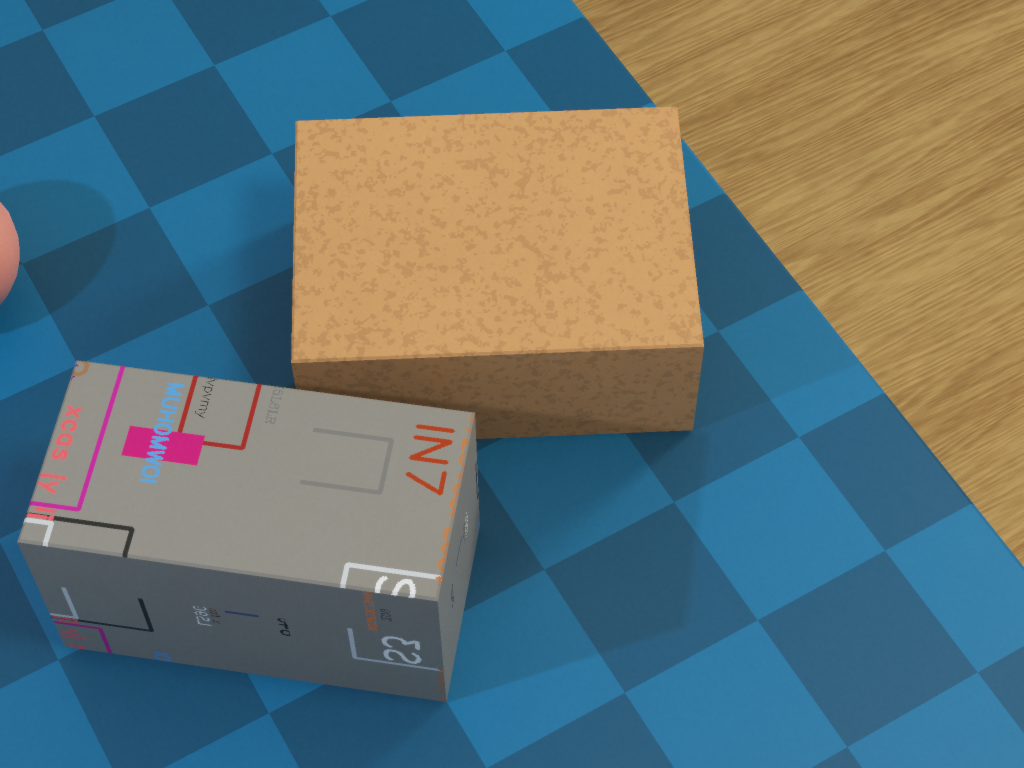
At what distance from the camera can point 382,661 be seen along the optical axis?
624mm

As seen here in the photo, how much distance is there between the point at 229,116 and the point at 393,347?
0.167 m

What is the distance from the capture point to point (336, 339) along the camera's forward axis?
65.3 cm

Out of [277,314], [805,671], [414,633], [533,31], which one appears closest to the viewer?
[414,633]

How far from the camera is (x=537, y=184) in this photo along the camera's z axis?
2.252ft

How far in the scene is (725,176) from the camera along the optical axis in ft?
6.008

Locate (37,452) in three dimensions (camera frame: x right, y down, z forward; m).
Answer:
(-0.163, 0.024, 0.694)

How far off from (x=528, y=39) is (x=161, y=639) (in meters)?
0.290

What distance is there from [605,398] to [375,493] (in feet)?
0.355

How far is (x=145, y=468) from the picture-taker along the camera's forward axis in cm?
60.5

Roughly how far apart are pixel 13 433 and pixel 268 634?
5.44 inches

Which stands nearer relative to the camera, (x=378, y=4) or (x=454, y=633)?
(x=454, y=633)

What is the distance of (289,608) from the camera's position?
1.975 feet

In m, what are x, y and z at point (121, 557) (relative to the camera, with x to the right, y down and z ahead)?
(-0.114, 0.051, 0.591)

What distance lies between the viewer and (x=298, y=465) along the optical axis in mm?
605

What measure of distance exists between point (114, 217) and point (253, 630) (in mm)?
199

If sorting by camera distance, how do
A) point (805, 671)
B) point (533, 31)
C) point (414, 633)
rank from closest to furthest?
point (414, 633) → point (805, 671) → point (533, 31)

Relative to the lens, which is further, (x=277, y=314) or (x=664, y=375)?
(x=277, y=314)

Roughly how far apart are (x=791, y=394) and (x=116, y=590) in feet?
0.798

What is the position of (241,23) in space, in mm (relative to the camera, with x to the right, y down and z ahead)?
(-107, -142, 798)

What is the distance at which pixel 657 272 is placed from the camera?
0.666 meters

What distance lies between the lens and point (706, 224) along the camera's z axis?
2.441 ft
